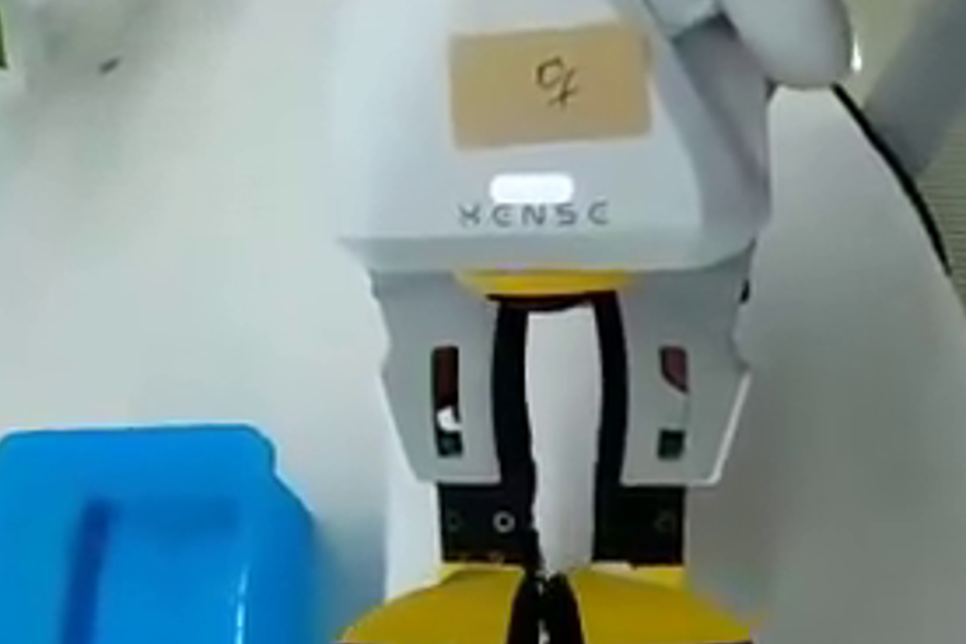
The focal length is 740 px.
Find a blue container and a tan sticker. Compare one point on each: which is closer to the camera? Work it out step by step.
Blue container: pixel (131, 628), depth ≈ 21.2 cm
Tan sticker: pixel (519, 85), depth ≈ 9.1 cm
Depths: 9.1 < 21.2
Closer: tan sticker
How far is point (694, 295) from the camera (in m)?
0.155
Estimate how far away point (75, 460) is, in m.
0.220
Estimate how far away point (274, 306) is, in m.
0.310
